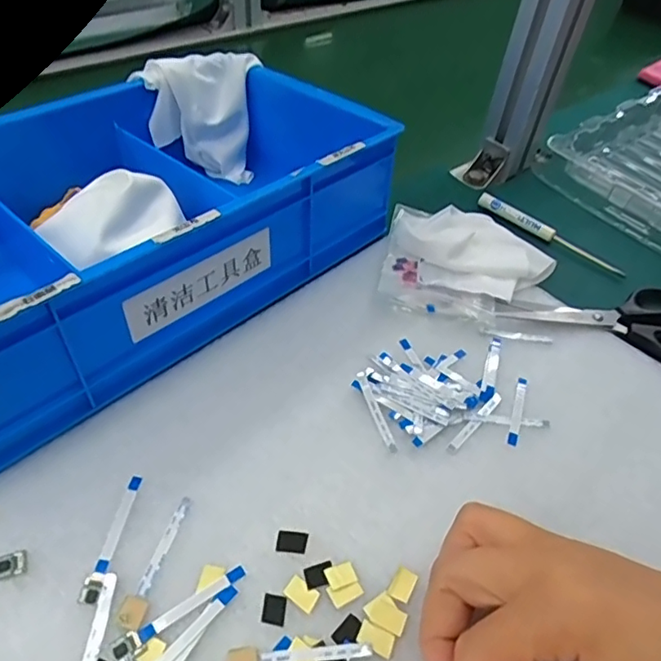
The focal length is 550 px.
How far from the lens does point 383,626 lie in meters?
0.242

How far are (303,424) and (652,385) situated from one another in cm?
22.3

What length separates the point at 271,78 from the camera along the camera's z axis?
447 millimetres

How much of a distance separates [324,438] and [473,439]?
85 millimetres

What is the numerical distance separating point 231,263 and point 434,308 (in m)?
0.138

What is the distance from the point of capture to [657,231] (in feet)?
1.532

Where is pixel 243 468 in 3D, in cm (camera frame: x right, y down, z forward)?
(-4.6, 7.2, 28.9)

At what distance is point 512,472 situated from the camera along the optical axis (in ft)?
0.984

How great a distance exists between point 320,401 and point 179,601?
0.126m

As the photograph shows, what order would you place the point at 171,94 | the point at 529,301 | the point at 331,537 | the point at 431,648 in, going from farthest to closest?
the point at 171,94, the point at 529,301, the point at 331,537, the point at 431,648

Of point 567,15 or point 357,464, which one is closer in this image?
point 357,464

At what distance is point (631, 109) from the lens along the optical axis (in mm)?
581

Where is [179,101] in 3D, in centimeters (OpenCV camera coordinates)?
(-12.2, -18.6, 44.8)

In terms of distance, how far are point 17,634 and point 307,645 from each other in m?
0.120

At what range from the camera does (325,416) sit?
31.4 cm

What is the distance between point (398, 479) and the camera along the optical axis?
29.3 cm

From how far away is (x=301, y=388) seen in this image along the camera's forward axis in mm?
326

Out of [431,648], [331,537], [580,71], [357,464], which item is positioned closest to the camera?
[431,648]

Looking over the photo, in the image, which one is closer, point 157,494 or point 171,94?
point 157,494

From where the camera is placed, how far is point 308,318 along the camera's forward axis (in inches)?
14.18

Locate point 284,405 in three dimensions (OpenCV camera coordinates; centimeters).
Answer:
(-2.7, 4.3, 31.7)

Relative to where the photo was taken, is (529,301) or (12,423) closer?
(12,423)

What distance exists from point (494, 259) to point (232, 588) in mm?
280
